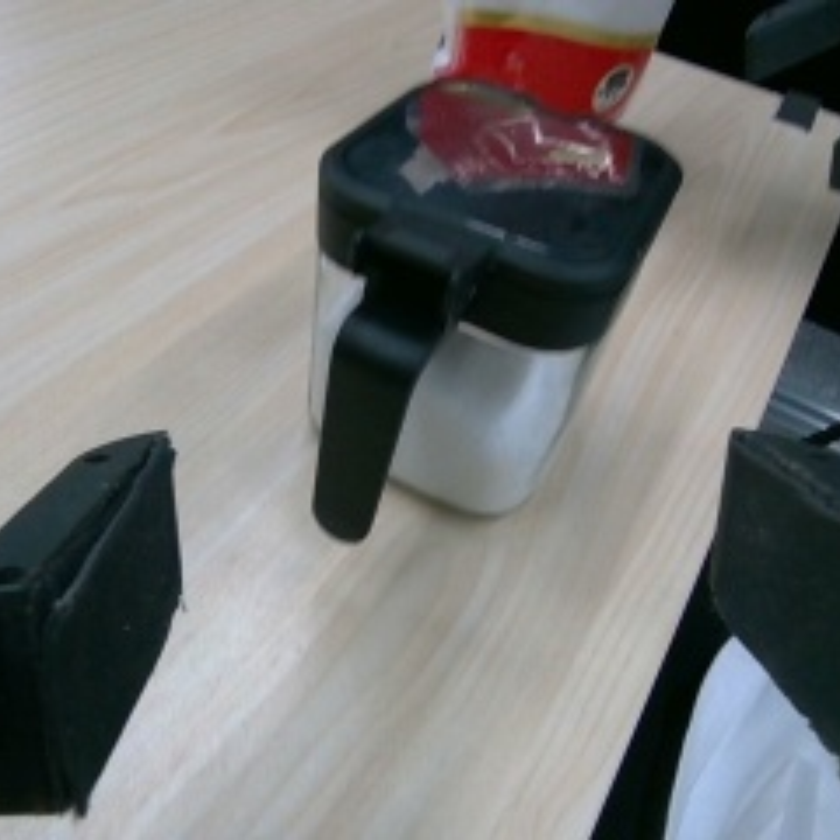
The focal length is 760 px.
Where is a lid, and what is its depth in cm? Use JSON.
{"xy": [544, 183], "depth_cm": 18.3}
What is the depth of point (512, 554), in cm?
21.1
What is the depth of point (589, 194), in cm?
18.2
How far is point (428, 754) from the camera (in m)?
0.173
